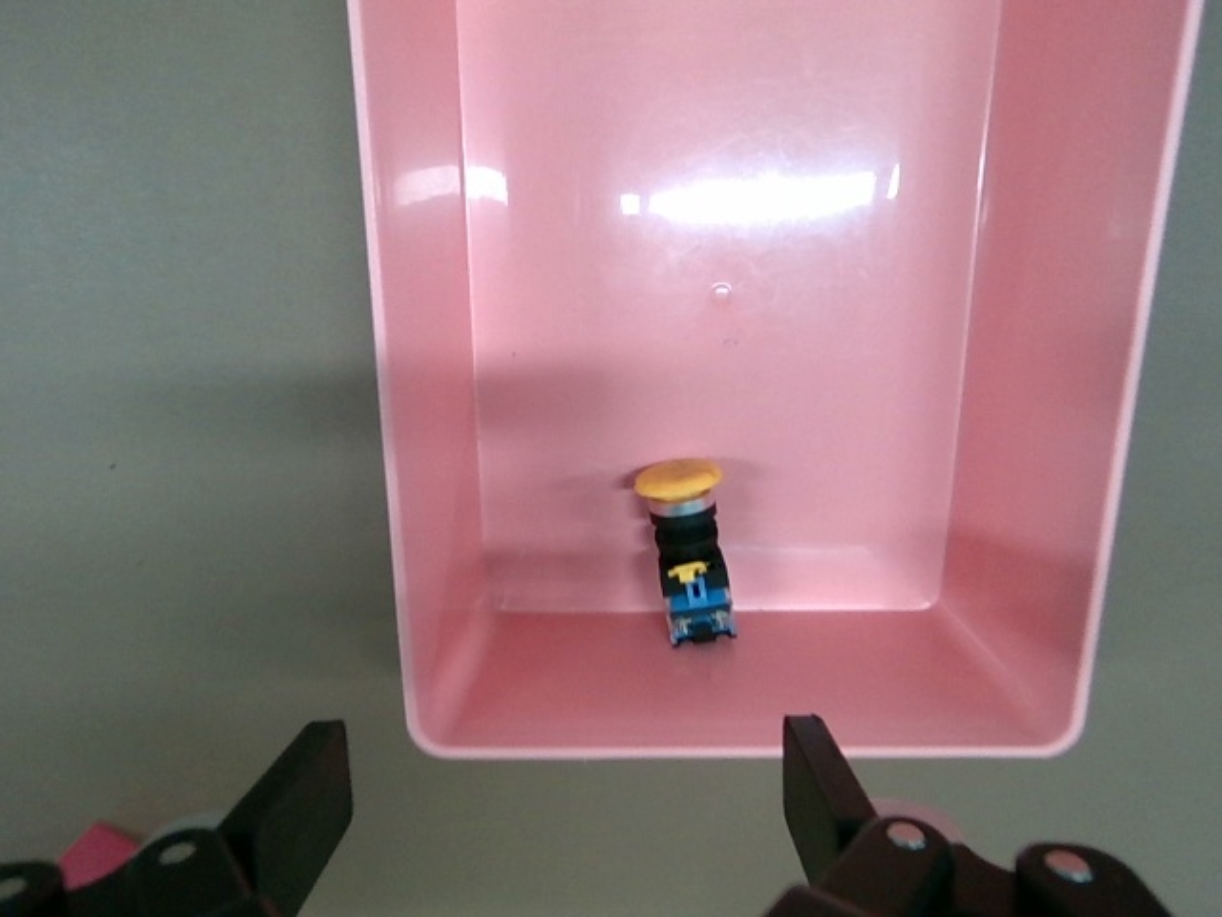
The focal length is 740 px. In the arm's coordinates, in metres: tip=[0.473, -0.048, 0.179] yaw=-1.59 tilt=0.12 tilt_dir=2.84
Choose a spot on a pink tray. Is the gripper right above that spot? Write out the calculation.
Pink tray: at (919, 191)
Spot straight below the gripper: (600, 498)
Error right in the picture ≈ 0.136 m
Error up in the picture ≈ 0.135 m
Picture right, in the arm's axes = (cos(yaw), sin(yaw)) = (cos(-1.59), sin(-1.59)) = (-0.019, -1.000)
Picture up, in the arm's axes = (-sin(yaw), cos(yaw)) = (1.000, -0.019)
Move = error right * picture right + error up * picture up = 0.136 * (-0.019, -1.000) + 0.135 * (1.000, -0.019) = (0.132, -0.139) m
New position = tip + move = (0.473, -0.048) + (0.132, -0.139) = (0.605, -0.187) m
Distance to move = sqrt(0.132^2 + (-0.139)^2) = 0.192 m
Lined up (within 0.02 m)? 0.192 >= 0.02, so no
